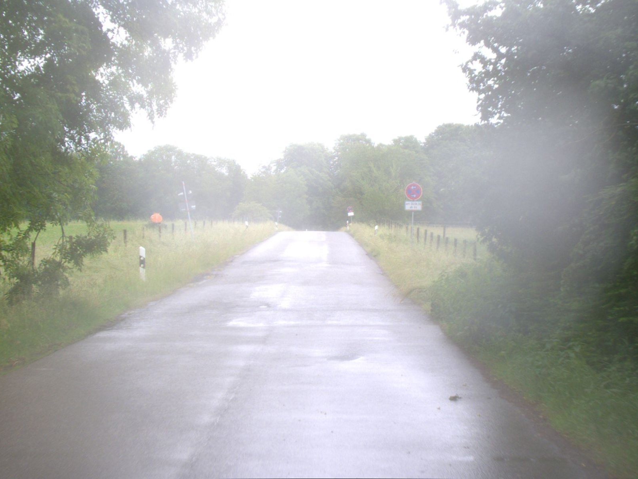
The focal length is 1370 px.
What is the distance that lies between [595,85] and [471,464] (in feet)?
18.3

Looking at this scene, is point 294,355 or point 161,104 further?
point 161,104

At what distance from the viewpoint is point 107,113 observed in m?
19.6

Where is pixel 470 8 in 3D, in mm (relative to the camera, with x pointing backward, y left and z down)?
(-13144, -1460, -2203)

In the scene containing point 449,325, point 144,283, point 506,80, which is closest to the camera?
point 506,80

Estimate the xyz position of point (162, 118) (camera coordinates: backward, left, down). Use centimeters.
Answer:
(-2192, 250, -193)

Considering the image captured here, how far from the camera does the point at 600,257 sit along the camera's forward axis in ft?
39.3

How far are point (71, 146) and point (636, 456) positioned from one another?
13.4 m

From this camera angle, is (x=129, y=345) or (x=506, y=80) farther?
(x=129, y=345)

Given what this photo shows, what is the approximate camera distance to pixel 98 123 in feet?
65.2

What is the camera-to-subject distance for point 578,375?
10932 mm

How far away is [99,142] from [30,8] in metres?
3.10

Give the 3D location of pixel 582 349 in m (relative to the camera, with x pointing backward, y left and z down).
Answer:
(-13.33, -2.57, 1.07)

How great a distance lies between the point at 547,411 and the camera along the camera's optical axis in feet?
36.4

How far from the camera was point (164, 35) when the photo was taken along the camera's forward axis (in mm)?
19511

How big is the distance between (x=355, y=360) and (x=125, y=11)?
5.92 m

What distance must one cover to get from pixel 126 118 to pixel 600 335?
395 inches

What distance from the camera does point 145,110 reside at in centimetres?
2069

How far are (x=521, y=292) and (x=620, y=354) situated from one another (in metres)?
3.76

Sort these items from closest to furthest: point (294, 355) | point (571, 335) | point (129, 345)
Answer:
point (571, 335) → point (294, 355) → point (129, 345)

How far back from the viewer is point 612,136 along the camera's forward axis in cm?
1279

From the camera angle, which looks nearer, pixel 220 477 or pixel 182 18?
pixel 220 477

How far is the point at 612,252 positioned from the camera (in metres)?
11.9
